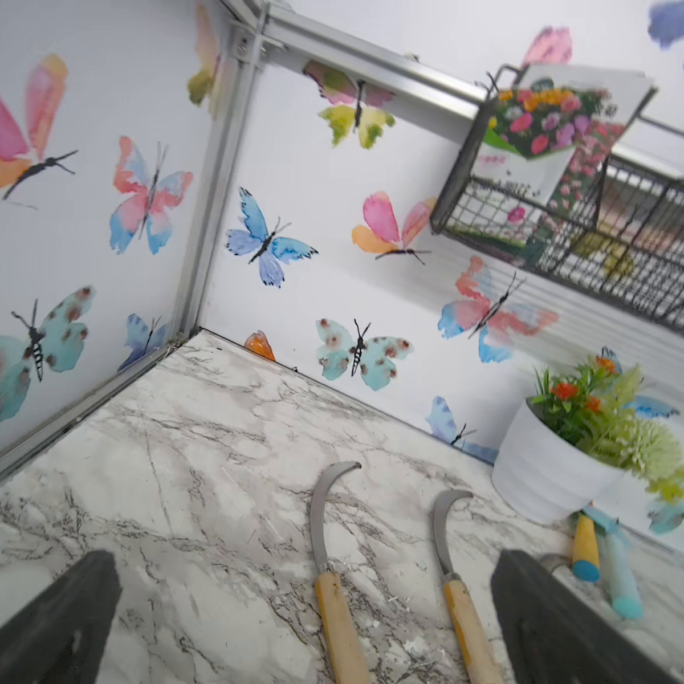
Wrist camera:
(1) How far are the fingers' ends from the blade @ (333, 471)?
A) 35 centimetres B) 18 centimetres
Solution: A
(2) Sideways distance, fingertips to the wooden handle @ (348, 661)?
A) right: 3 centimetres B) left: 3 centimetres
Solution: A
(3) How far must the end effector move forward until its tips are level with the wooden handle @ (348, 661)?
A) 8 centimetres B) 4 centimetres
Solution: A
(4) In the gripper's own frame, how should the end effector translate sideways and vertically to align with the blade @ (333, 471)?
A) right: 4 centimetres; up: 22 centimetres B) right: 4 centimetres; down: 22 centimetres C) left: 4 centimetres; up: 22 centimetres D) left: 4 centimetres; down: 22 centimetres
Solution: B
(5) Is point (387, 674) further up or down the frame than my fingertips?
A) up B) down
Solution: B
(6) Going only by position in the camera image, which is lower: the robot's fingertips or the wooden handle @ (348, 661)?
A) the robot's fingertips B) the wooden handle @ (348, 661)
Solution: B
